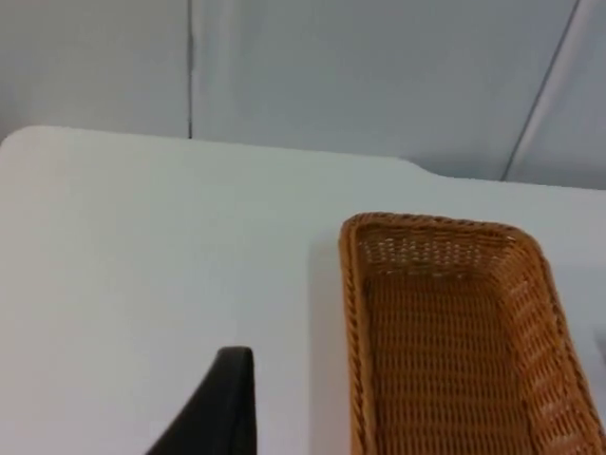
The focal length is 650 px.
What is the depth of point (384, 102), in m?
0.743
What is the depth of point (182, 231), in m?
0.670
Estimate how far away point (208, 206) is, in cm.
70.2
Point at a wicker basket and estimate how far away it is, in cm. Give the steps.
Pixel: (449, 339)
Endpoints: (346, 334), (569, 334)
Size in pixels = 569 - 346 = 223 px
Actual size: about 18.2 cm
Depth = focal length * actual size / size in pixels = 650 * 18.2 / 223 = 53.0 cm
